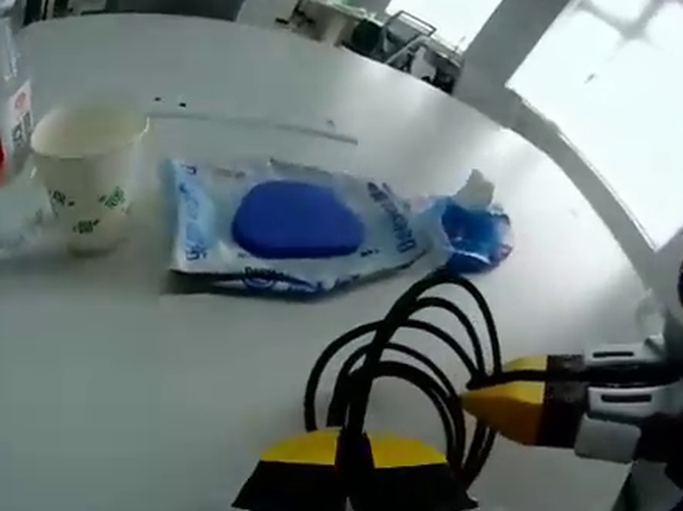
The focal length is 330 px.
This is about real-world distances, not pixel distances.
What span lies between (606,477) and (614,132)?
7.607 feet

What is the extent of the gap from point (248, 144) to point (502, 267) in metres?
0.326

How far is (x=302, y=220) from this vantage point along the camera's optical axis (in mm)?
260

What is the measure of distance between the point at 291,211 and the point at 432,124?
477 mm

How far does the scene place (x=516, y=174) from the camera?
2.201ft

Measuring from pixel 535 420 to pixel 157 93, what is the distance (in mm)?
476

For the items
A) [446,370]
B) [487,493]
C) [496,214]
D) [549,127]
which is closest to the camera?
[487,493]

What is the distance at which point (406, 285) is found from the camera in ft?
0.918

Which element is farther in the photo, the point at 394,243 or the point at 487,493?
the point at 394,243

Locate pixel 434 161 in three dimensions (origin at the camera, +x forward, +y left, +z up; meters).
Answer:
(0.485, -0.142, 0.148)

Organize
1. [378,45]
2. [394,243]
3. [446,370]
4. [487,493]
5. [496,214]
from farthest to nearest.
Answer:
[378,45]
[496,214]
[394,243]
[446,370]
[487,493]

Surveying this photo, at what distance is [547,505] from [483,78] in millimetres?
1655

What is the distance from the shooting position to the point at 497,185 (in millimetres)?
551

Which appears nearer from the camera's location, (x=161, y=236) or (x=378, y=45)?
(x=161, y=236)

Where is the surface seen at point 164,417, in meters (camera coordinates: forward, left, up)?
(0.144, 0.098, -0.084)

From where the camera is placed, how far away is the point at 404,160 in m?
0.440

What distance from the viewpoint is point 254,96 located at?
0.404 m

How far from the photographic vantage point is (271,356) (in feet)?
0.635

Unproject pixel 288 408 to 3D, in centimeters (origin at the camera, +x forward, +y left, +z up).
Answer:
(17.6, 3.2, -8.8)

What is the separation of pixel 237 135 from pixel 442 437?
0.342 meters

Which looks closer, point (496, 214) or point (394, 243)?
point (394, 243)

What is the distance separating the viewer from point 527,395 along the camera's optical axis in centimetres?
12.0

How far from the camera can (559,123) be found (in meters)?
1.908
